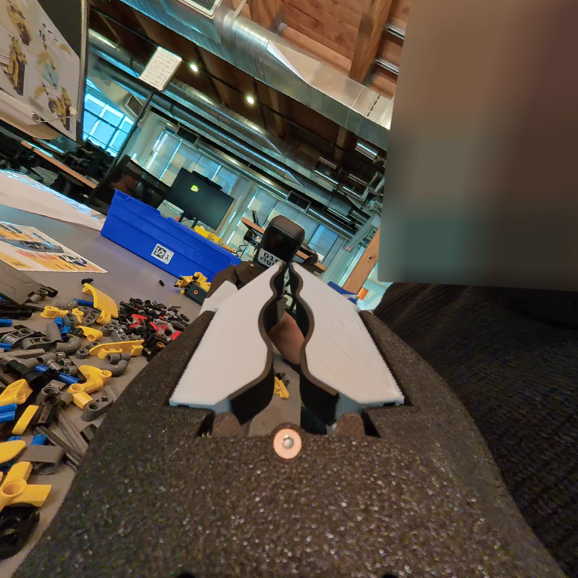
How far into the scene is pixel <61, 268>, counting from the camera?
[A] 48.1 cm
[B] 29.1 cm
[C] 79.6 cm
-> B
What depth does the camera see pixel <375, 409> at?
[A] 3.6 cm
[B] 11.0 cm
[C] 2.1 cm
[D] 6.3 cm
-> D
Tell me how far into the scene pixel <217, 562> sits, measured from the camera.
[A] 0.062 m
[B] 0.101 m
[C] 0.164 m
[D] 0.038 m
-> D
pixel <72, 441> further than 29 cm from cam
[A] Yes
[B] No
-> B
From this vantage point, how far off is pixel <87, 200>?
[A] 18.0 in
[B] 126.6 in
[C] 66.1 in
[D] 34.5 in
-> C
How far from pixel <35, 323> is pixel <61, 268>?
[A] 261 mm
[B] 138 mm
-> B
